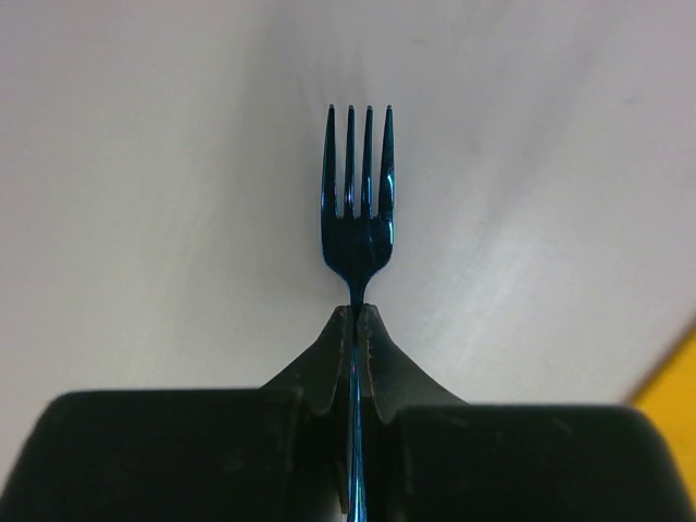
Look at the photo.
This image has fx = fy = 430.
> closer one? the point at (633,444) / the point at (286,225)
The point at (633,444)
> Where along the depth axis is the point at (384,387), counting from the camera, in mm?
79 mm
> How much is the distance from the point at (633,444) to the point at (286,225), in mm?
125 mm
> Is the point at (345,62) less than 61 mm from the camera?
No
